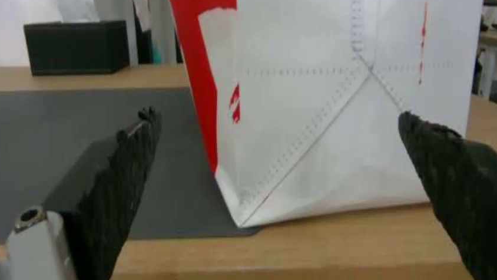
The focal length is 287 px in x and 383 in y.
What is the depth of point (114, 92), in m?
0.581
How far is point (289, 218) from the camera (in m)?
0.223
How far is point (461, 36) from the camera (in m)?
0.212
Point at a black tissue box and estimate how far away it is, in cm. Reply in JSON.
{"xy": [76, 46], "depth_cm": 70.2}
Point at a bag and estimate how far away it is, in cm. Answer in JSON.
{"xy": [326, 55], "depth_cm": 20.1}
